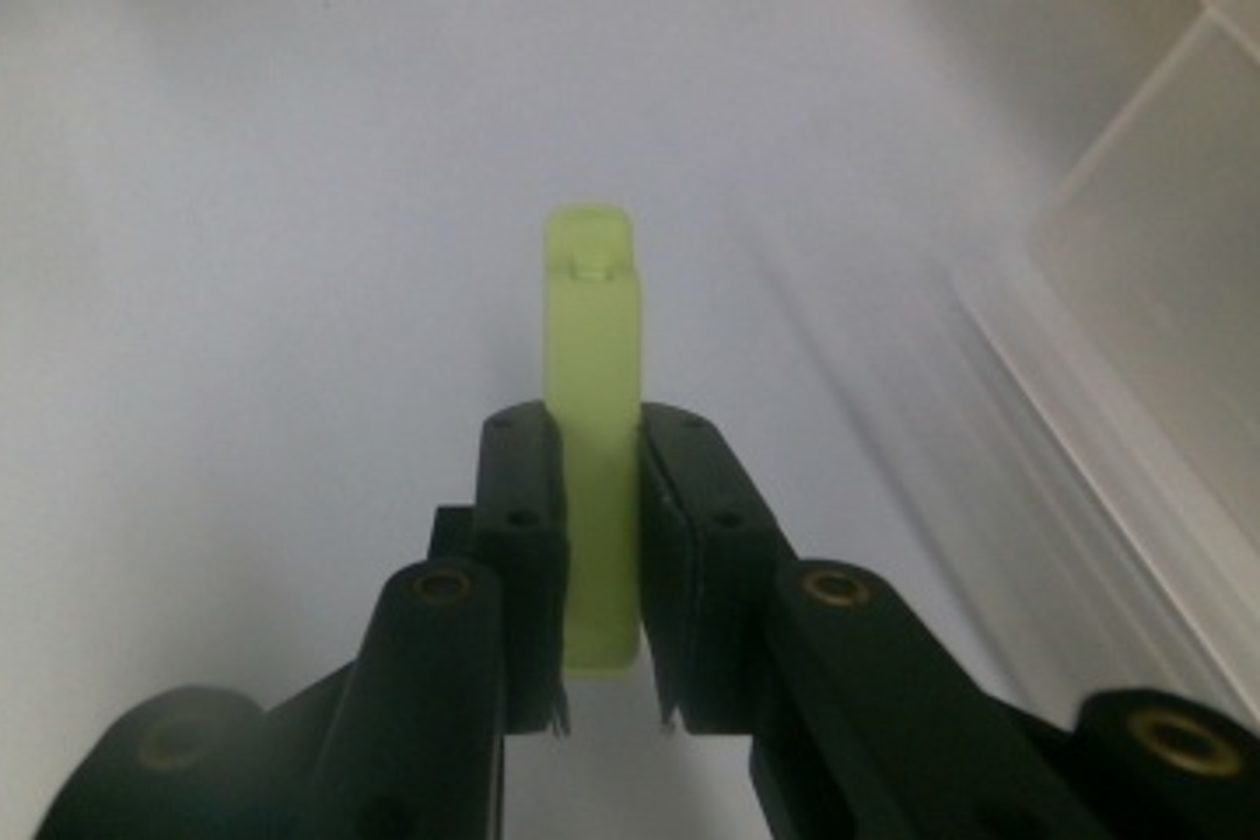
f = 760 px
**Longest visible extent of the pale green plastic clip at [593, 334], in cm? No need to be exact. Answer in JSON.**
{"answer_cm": 6}

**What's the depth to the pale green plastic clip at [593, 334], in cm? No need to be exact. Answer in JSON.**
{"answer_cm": 9}

